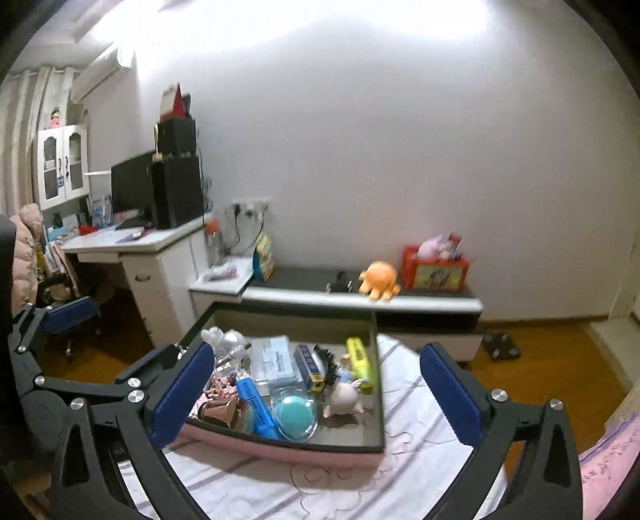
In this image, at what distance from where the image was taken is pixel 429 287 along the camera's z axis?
3.676ft

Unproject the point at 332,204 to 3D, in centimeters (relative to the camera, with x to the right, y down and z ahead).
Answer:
(8.7, -35.8, 123.0)

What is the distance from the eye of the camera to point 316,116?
1044mm

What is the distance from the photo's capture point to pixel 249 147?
1152 millimetres

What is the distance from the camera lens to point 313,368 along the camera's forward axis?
0.276 meters

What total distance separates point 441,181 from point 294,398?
123.7 cm

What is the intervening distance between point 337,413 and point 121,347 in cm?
168.4

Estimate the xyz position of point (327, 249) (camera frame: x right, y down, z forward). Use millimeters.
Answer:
(68, -131, 1338)

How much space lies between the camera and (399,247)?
4.175 feet

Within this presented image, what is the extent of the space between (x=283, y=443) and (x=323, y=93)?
132.2 centimetres

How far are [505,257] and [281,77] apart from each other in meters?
1.633

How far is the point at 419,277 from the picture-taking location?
1.108 meters

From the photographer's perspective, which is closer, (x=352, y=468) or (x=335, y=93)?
(x=352, y=468)

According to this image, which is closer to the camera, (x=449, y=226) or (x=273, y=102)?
(x=273, y=102)

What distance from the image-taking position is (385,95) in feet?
3.097

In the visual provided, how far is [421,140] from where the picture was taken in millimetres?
1017

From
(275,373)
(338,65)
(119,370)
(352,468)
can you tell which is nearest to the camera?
(352,468)

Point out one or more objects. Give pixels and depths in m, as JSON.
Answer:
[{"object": "blue marker", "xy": [255, 402], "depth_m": 0.248}, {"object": "black hair clip", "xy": [329, 363], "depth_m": 0.295}, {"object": "yellow highlighter", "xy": [358, 356], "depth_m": 0.338}, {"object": "copper cup", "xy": [222, 412], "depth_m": 0.207}, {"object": "dark-walled box", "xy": [378, 399], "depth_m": 0.243}, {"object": "teal brush", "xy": [294, 408], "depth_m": 0.242}]
